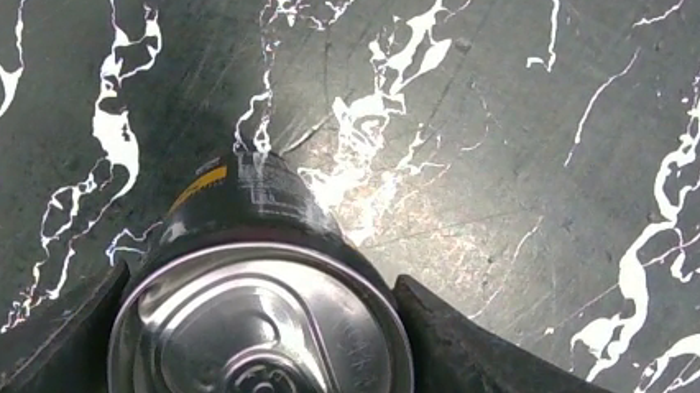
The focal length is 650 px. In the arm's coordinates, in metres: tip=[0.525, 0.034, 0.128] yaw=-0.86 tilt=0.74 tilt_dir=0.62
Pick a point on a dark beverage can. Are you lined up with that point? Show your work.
Dark beverage can: pixel (263, 375)
Where the gripper would land, going straight down: (260, 288)
Offset right in the picture ~ -0.002 m
Offset up in the picture ~ -0.005 m
Picture right, in the arm's axes = (cos(yaw), sin(yaw)) = (cos(-0.86), sin(-0.86)) = (0.652, -0.758)
Picture up, in the arm's axes = (-sin(yaw), cos(yaw)) = (0.758, 0.652)
Move = offset right * picture right + offset up * picture up = -0.002 * (0.652, -0.758) + (-0.005) * (0.758, 0.652) = (-0.005, -0.002) m
New position = tip + move = (0.525, 0.034) + (-0.005, -0.002) = (0.520, 0.032) m
Distance to move = sqrt((-0.005)**2 + (-0.002)**2) = 0.005 m
Lined up (within 0.02 m)? 0.005 < 0.02, so yes
